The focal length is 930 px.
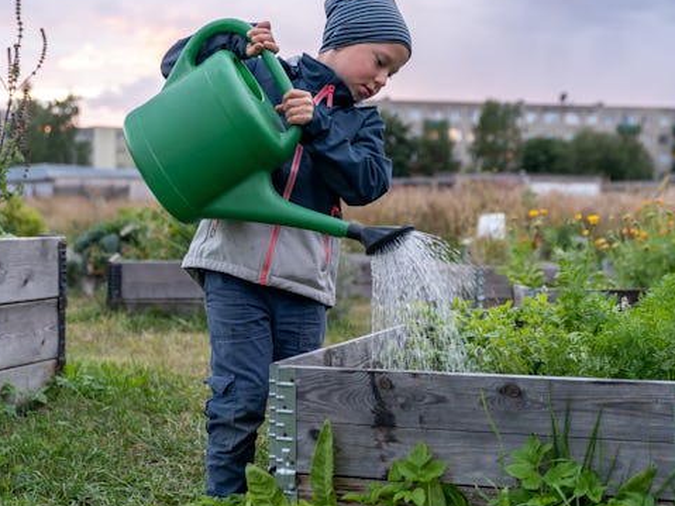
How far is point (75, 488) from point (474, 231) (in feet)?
22.0

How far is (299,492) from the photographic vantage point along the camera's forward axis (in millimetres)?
2218

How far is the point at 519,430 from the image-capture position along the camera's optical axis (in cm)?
205

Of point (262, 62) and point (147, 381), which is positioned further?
point (147, 381)

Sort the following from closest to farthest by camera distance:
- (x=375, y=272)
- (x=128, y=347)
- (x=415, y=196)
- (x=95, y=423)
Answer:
(x=375, y=272) < (x=95, y=423) < (x=128, y=347) < (x=415, y=196)

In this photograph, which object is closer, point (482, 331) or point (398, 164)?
point (482, 331)

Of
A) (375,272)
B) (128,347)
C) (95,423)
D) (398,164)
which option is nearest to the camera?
(375,272)

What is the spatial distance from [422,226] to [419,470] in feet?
26.6

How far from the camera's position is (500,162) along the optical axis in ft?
189

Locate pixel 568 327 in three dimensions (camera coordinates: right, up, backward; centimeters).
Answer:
(69, -22, -274)

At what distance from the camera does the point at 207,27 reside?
8.01ft

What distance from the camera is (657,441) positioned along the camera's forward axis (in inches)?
76.8

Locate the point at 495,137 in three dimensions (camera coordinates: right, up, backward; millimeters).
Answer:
(9934, 7275, -58159)

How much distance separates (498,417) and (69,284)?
7239 mm

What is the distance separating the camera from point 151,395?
4.00 meters

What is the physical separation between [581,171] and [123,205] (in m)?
46.2

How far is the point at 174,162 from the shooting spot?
2236 mm

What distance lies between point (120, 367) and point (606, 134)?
58260mm

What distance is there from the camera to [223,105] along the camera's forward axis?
86.4 inches

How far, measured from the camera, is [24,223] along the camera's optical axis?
8058mm

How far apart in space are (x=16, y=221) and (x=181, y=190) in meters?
6.08

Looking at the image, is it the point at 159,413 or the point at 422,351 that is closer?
the point at 422,351

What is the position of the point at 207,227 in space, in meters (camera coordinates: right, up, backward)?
(-0.36, 0.07, -2.60)
